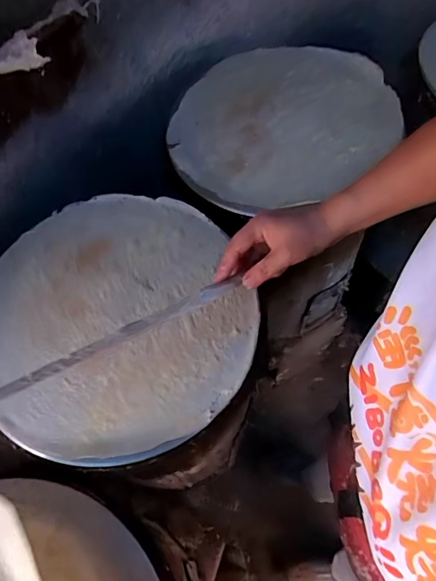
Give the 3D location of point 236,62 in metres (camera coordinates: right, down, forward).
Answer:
(0.032, -0.411, 0.814)

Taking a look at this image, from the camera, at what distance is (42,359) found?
1.777ft

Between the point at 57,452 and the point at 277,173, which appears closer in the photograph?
the point at 57,452

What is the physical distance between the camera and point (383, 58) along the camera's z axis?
110.2cm

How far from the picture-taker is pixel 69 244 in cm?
61.1

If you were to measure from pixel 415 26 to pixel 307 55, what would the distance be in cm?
48.3

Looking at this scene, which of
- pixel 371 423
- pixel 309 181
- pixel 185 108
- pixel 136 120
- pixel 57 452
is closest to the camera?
pixel 371 423

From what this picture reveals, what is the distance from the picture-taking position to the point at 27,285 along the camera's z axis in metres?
0.582

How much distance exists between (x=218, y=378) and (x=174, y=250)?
0.622ft

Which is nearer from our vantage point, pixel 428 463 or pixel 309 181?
pixel 428 463

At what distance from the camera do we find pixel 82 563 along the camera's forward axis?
0.437 metres

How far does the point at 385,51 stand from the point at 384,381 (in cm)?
103.9

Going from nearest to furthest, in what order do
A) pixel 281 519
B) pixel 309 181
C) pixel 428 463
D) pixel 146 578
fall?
1. pixel 428 463
2. pixel 146 578
3. pixel 309 181
4. pixel 281 519

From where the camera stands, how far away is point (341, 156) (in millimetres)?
685

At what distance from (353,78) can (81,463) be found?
72.7cm

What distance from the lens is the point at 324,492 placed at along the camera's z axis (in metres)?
1.135

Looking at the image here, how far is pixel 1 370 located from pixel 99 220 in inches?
9.62

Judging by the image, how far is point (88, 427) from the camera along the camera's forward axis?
50.0 centimetres

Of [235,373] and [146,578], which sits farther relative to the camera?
[235,373]

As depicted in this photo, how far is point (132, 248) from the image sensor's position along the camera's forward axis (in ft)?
1.994

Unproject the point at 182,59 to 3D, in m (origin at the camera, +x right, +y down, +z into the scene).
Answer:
(-0.071, -0.455, 0.888)

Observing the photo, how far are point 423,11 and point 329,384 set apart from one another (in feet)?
3.349

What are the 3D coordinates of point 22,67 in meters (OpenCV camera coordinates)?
(-0.268, -0.305, 0.611)
